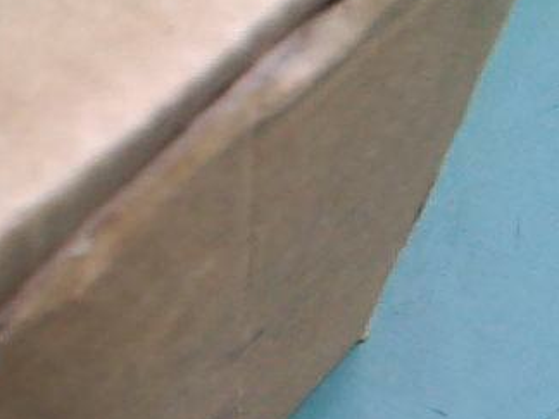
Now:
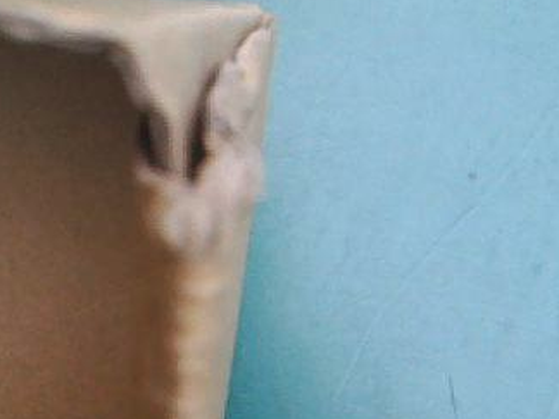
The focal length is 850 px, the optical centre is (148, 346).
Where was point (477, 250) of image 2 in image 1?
[557, 134]
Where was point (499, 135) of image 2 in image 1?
out of view
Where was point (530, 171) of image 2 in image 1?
out of view
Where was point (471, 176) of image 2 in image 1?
out of view
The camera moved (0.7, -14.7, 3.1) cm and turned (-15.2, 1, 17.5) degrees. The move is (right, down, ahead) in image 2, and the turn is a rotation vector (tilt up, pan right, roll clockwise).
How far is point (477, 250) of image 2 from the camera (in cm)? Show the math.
Match in image 1: (557, 134)
Lens distortion: small
Corrected for the turn = (557, 134) rotated by (15.2, -1, -17.5) degrees = (462, -255)
Disparity in y = -255 - 250 = -505 px
Pixels from centre = -255 - 346 = -601 px
Depth = (focal length * move down - pixels from centre * move ahead) / disparity = (850 * (-14.7) - (-601) * 3.1) / (-505) = (-12495 - (-1863.1)) / (-505) = -10631.9 / (-505) = 21.1 cm
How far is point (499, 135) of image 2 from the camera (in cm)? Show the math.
Match in image 1: out of view, so can't triangulate
Estimated depth ≈ 21.2 cm
